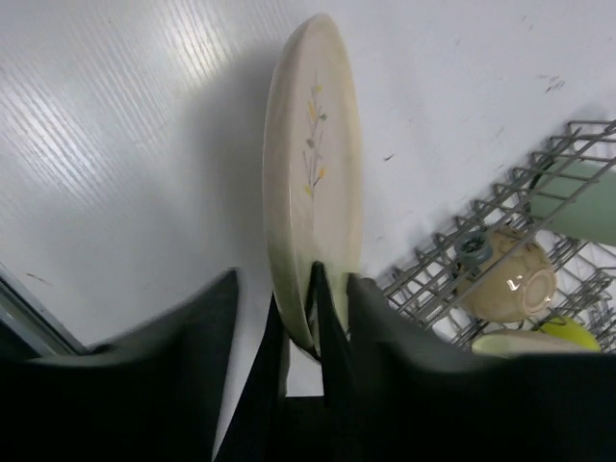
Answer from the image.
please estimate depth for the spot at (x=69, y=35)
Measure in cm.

Approximately 23.6 centimeters.

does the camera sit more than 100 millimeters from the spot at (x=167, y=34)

yep

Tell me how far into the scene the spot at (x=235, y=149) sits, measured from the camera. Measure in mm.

Depth: 296 millimeters.

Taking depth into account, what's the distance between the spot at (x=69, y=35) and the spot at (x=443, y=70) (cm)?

It comes to 29.8 centimeters.

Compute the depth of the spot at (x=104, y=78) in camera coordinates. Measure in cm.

The spot at (x=104, y=78) sits about 25.0 centimeters away.

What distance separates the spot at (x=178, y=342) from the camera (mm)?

Looks like 81 millimeters.

